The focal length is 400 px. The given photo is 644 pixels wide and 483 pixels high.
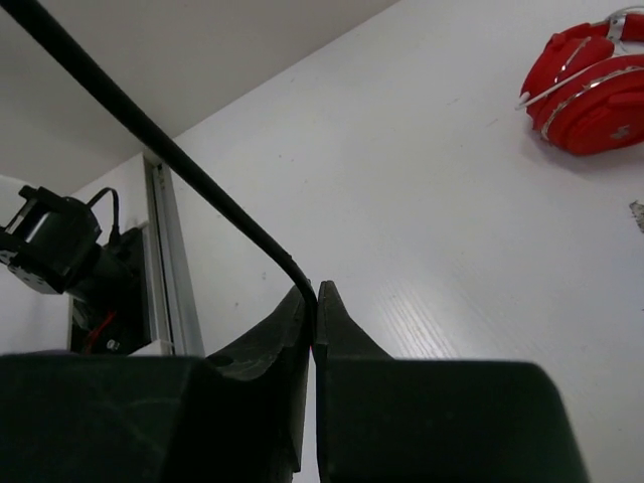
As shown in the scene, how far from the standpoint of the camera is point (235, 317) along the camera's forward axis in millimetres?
398

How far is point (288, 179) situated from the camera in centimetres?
49.6

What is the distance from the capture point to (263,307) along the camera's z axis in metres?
0.39

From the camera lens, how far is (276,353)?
79 mm

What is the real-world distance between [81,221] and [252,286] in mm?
184

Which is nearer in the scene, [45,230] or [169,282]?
[45,230]

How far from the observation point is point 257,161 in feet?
1.78

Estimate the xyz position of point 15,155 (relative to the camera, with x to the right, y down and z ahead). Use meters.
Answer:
(-0.488, -0.129, 0.605)

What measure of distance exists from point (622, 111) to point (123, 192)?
0.63 m

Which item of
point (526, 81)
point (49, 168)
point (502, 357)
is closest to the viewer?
point (502, 357)

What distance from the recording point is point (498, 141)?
406mm

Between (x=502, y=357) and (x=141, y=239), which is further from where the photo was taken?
(x=141, y=239)

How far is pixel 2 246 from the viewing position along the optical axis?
34.4cm

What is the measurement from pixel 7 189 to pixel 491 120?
482 mm

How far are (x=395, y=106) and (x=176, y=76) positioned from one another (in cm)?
35.5

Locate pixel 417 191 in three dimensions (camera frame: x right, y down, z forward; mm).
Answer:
(89, -48, 407)

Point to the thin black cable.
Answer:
(152, 132)

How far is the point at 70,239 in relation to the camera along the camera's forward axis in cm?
38.6
